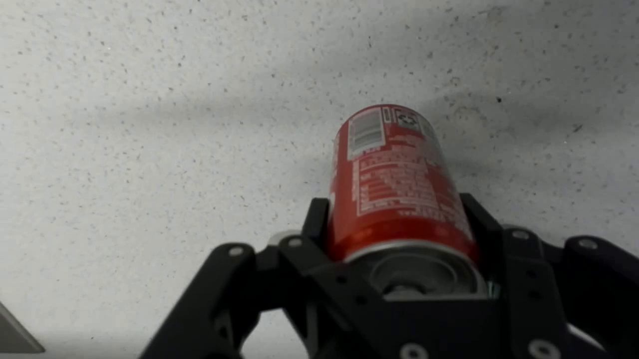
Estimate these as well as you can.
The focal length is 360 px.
Query: From this vantage point, how far off is the spot at 533,300?
(a) 3.3 inches
(b) 4.7 inches
Result: a
Query: Where along the depth axis is the spot at 520,255, counting from the camera?
(a) 2.6 inches
(b) 1.7 inches
(c) 4.1 inches
(d) 1.1 inches
Result: c
Query: Compute the norm of the vector from the spot at 558,202 to the spot at 594,43.
(a) 1.2 inches
(b) 2.4 inches
(c) 9.0 inches
(d) 4.6 inches
Result: d
